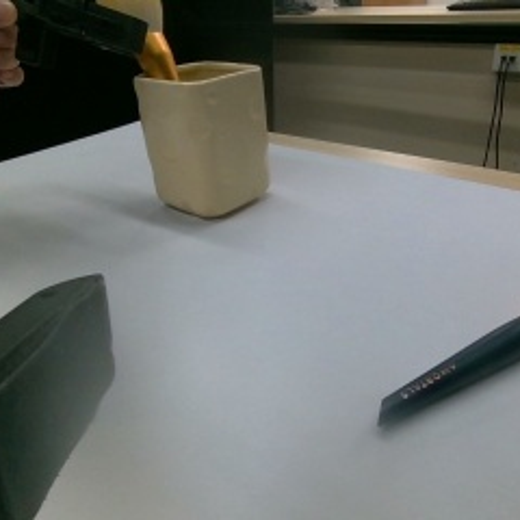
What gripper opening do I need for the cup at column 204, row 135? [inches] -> That'd be about 3.8 in.
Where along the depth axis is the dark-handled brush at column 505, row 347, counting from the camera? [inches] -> Somewhere near 8.7 in.
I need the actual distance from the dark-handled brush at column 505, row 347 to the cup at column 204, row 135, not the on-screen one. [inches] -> roughly 9.7 in
